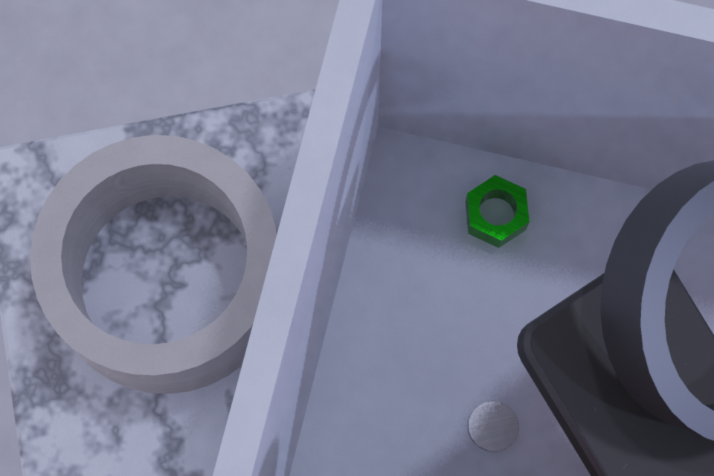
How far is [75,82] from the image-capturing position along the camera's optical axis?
1.56m

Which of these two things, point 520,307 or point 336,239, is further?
point 520,307

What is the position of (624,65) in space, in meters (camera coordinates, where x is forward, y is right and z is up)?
(0.556, 0.097, 0.062)

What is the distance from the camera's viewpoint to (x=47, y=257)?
2.053 ft

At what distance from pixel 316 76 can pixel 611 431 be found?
1.08m

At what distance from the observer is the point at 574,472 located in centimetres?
64.8

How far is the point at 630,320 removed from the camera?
49.2 centimetres

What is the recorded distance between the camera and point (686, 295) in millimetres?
541

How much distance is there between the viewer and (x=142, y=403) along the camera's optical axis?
2.161 feet

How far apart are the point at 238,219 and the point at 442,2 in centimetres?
15.5

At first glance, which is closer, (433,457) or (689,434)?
(689,434)

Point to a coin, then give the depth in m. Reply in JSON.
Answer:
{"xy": [493, 426], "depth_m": 0.651}

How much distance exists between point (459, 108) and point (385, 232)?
69 mm

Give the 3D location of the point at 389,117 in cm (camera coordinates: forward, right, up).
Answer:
(67.2, 1.4, 5.3)

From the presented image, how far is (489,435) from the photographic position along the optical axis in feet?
2.13

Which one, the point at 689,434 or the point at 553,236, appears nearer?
the point at 689,434

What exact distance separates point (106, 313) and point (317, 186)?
0.20 metres

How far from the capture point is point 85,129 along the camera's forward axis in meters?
1.55
